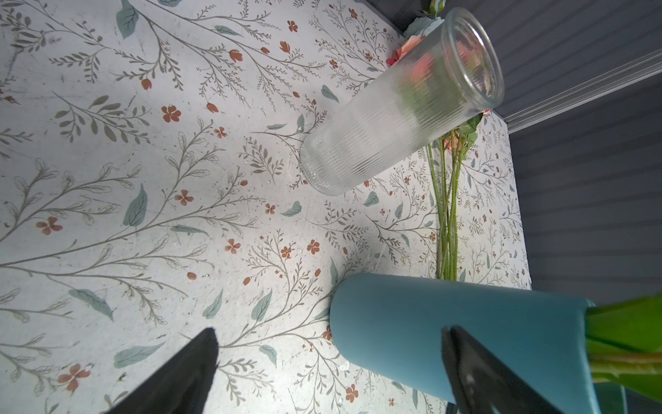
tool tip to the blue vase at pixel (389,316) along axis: 8 centimeters
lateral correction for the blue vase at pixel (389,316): right
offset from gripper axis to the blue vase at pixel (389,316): right 5 centimeters, down 9 centimeters
